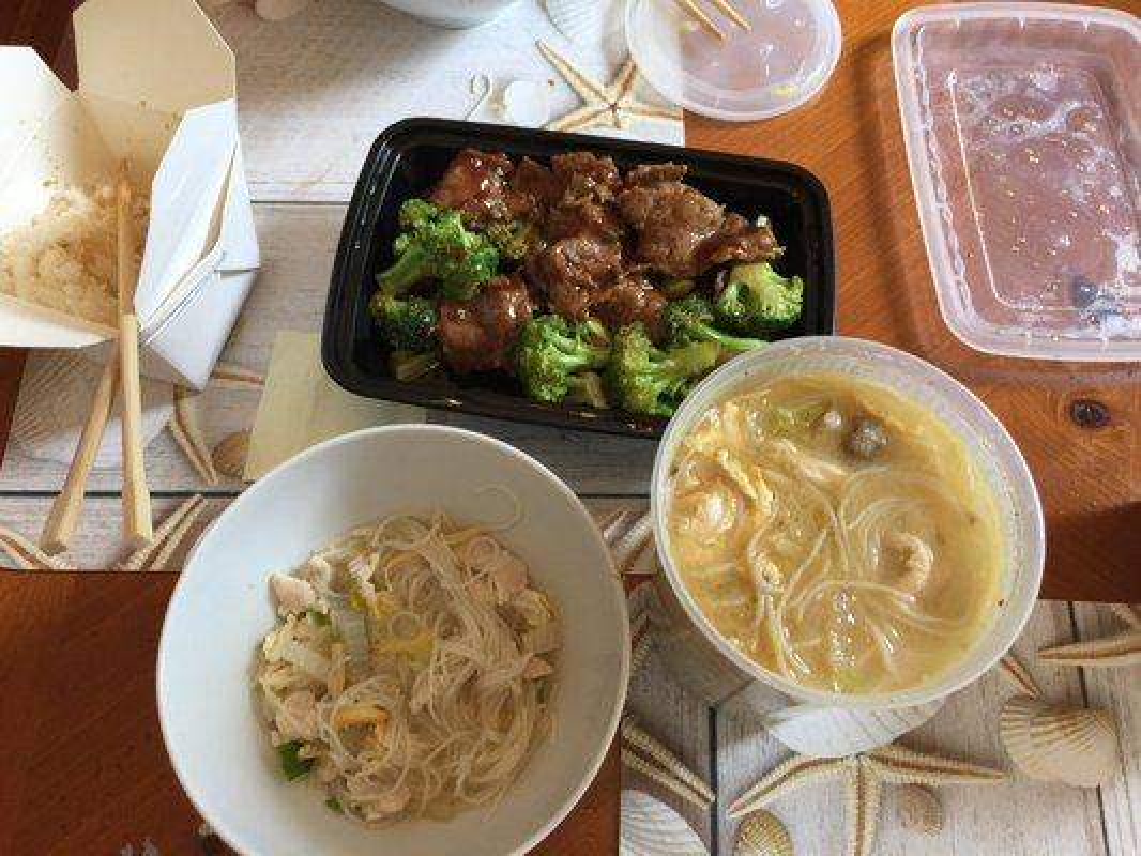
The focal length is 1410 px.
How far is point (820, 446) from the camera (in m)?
0.542
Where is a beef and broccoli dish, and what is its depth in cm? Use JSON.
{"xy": [576, 279], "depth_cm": 63.0}
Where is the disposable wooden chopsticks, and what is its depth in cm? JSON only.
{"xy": [129, 379], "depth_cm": 56.5}
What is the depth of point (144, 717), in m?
0.565
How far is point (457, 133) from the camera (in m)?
0.669
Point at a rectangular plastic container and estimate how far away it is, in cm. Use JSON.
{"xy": [497, 390], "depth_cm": 62.9}
